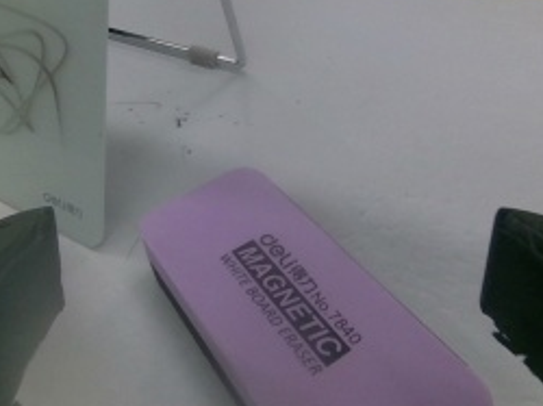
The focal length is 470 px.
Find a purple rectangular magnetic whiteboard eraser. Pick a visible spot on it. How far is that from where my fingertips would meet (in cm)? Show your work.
Where the fingertips would meet: at (264, 222), depth ≈ 11.2 cm
Purple rectangular magnetic whiteboard eraser: at (350, 385), depth ≈ 11.8 cm
Forward = object depth - fingertip depth = 11.8 - 11.2 = 0.6 cm
Right of the fingertips ≈ 2.2 cm
Down from the fingertips ≈ 4.1 cm
Total distance = √(forward² + right² + down²) = √(0.6² + 2.2² + 4.1²) = 4.7 cm
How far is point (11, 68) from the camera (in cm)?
17.9
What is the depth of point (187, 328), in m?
0.16
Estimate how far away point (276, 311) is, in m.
0.13
